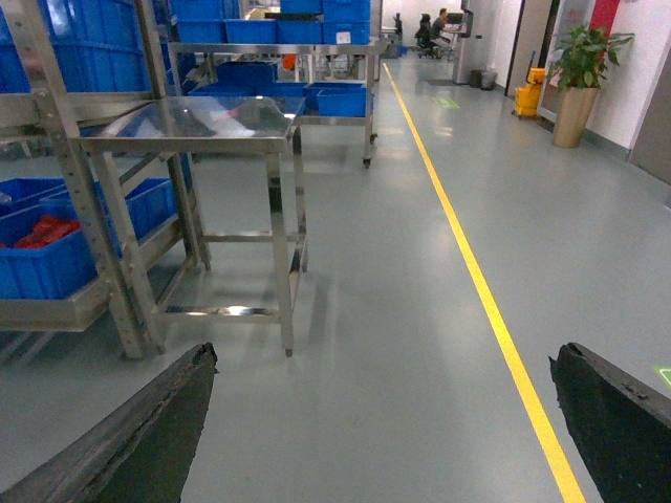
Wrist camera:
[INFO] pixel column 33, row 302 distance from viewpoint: 46.5 inches
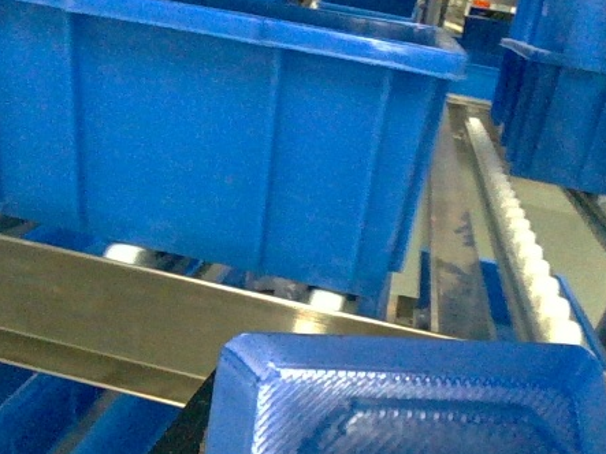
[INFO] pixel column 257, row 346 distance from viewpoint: 2.6 inches
